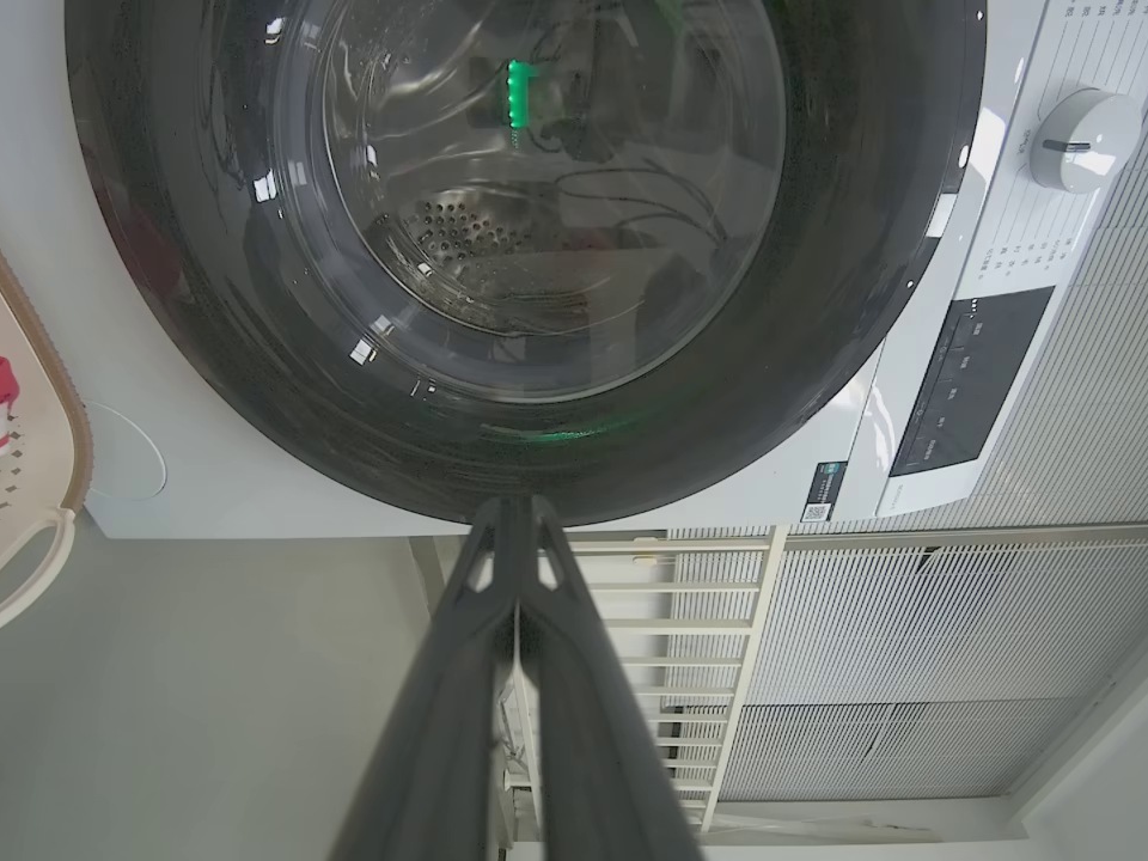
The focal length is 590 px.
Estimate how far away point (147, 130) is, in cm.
29.9
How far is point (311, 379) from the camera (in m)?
0.379
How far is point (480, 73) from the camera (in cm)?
34.0
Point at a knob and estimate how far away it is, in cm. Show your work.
Location: (1091, 129)
Edges: (1072, 193), (1100, 90)
Size in the image = sqrt((1100 - 1072)^2 + (193 - 90)^2) = 107 px
True size: about 5.6 cm
Distance = focal length * true size / size in the image = 590 * 5.6 / 107 = 30.9 cm
